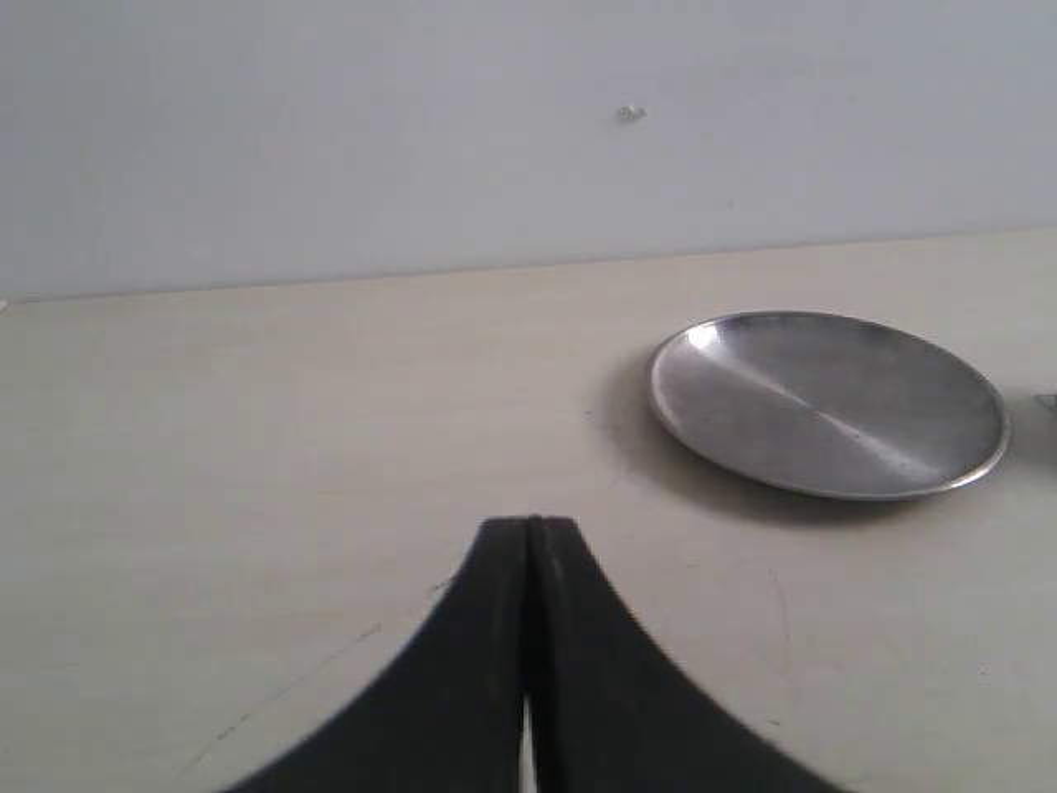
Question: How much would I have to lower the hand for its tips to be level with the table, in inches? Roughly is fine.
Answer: roughly 8 in

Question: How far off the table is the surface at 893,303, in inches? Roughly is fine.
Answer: roughly 0 in

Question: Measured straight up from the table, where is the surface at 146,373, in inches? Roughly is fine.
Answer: roughly 0 in

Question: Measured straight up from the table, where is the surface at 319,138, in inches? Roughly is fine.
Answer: roughly 5 in

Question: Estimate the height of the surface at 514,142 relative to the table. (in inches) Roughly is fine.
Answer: roughly 4 in

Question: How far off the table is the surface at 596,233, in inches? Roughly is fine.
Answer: roughly 1 in

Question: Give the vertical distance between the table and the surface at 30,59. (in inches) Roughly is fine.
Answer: roughly 7 in

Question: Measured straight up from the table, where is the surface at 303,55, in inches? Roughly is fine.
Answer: roughly 7 in

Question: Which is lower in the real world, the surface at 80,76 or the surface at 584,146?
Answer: the surface at 584,146

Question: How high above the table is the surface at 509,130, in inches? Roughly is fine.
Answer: roughly 5 in

